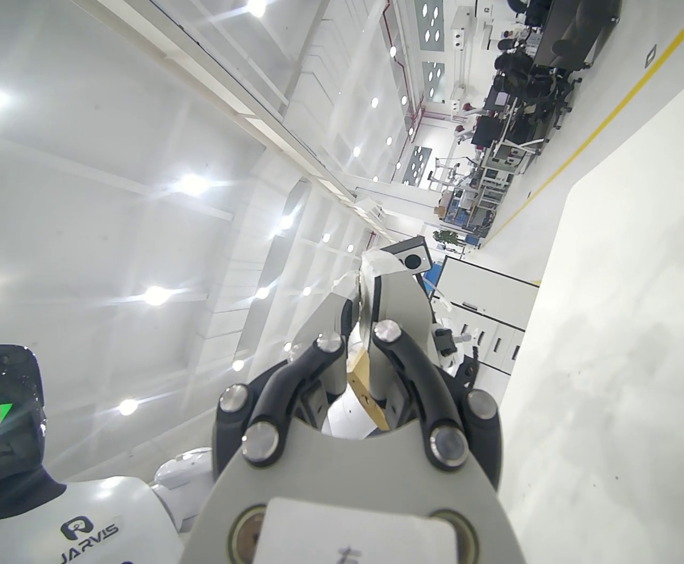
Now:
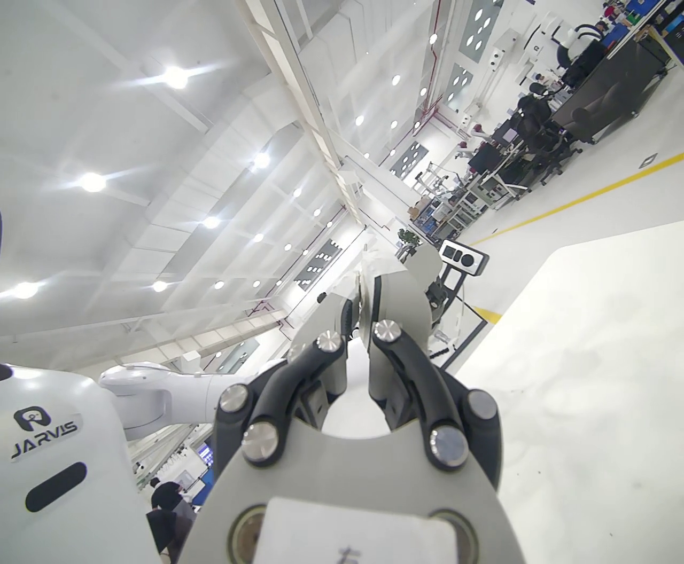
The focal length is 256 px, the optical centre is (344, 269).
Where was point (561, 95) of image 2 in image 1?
[533, 38]
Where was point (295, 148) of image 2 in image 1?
[310, 200]
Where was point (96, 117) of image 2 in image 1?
[142, 244]
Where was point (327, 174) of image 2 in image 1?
[347, 211]
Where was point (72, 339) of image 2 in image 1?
[178, 437]
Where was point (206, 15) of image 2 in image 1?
[196, 129]
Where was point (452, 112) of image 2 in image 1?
[439, 105]
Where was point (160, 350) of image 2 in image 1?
hidden
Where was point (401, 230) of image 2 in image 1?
[435, 233]
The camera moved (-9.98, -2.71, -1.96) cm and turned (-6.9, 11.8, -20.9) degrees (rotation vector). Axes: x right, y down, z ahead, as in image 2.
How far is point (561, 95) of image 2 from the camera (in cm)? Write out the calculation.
Match in image 1: (533, 38)
Lens distortion: too large to triangulate
Estimated depth ≈ 346.2 cm
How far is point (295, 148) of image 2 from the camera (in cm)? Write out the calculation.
Match in image 1: (310, 200)
Lens distortion: small
Without the rotation = (310, 200) rotated by (6.9, -11.8, 20.9) degrees = (288, 144)
Parallax in x = 288 - 295 = -7 px, too small to triangulate
Estimated depth ≈ 407.4 cm
